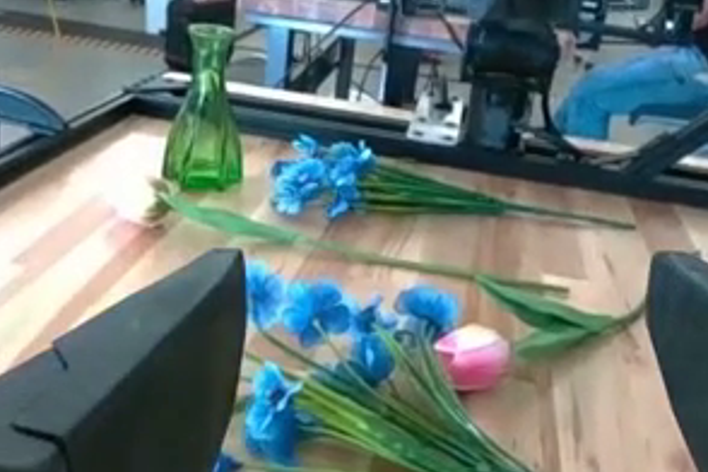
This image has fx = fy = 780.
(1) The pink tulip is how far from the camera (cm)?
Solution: The camera is 40.1 cm from the pink tulip.
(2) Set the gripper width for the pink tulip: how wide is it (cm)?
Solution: Somewhere near 3.6 cm.
